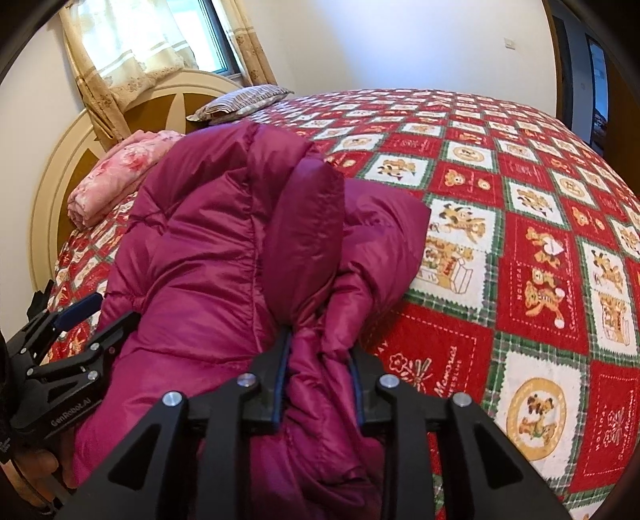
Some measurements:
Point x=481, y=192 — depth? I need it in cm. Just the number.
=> 20.8
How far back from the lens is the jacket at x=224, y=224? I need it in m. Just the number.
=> 0.132
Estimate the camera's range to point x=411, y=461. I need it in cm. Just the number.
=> 4.2
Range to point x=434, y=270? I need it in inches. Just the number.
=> 6.2
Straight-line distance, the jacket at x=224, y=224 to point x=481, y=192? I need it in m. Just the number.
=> 0.250
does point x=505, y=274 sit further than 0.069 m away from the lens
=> Yep
